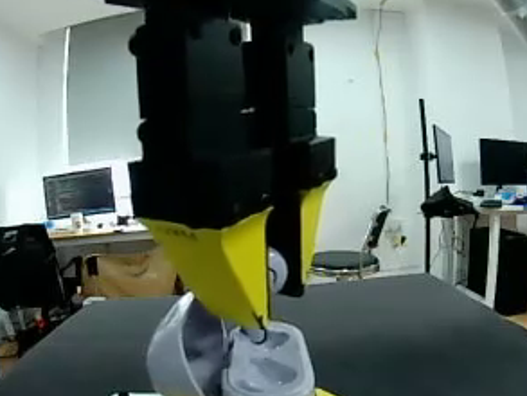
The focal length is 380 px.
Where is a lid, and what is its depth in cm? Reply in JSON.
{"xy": [180, 353], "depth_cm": 9.5}
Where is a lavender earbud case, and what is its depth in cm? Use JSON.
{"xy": [267, 391], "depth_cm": 9.1}
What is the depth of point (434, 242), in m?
2.769
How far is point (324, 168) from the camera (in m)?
0.109
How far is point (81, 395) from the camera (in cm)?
34.6
